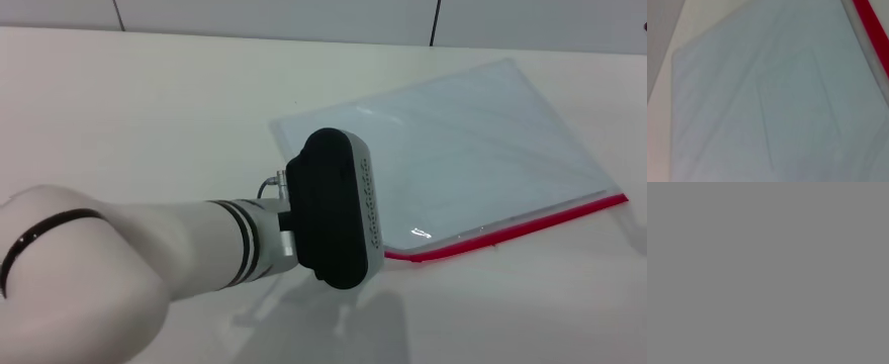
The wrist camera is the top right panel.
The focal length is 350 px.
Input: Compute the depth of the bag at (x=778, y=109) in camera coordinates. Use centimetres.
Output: about 29.4 cm
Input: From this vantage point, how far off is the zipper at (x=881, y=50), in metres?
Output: about 0.250 m
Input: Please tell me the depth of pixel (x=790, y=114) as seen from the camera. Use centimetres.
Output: about 28.3 cm
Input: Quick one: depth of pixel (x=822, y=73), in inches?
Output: about 11.0 in
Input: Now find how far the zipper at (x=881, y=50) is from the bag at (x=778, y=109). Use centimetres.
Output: about 9.6 cm
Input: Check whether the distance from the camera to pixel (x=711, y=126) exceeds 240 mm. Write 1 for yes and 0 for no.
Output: 1
